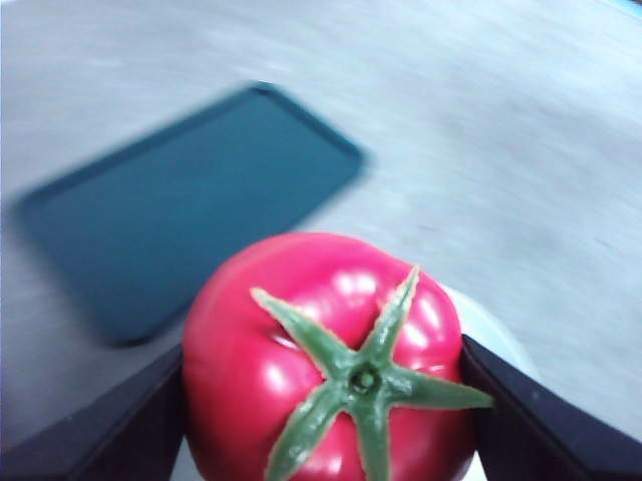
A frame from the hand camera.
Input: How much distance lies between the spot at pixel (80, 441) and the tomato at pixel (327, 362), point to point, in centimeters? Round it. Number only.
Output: 5
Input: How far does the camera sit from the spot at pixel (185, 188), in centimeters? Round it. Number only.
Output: 38
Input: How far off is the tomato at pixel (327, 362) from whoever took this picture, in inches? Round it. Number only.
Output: 4
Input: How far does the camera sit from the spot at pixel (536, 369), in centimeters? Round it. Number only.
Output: 34
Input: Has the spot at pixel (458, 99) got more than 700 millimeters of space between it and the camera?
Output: No
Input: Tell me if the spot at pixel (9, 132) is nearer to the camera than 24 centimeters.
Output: No
